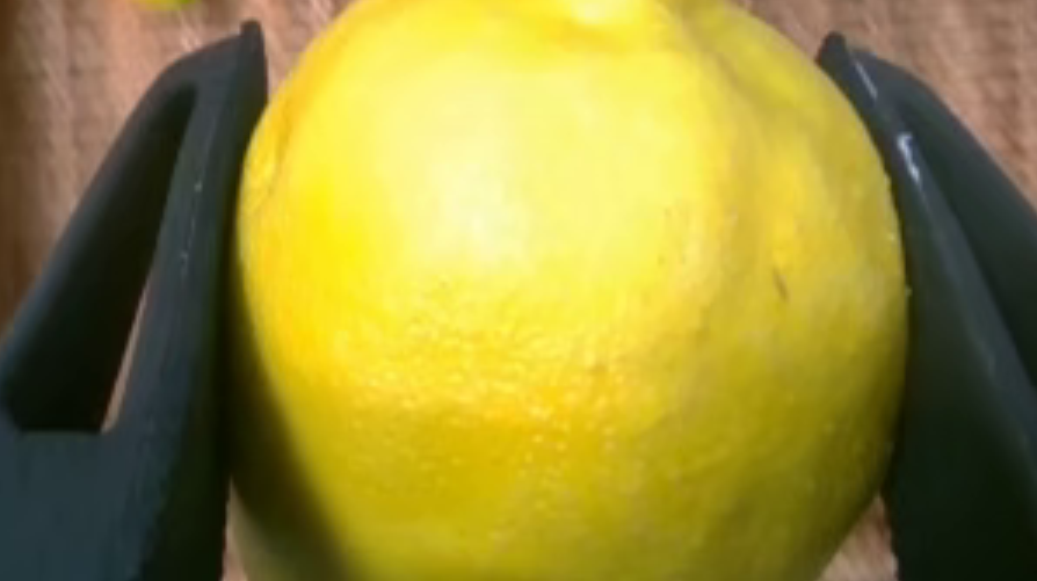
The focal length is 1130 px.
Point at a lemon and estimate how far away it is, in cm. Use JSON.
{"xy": [572, 290], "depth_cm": 8.6}
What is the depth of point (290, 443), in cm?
9.7
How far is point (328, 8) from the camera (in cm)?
24.3
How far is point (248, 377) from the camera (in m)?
0.101
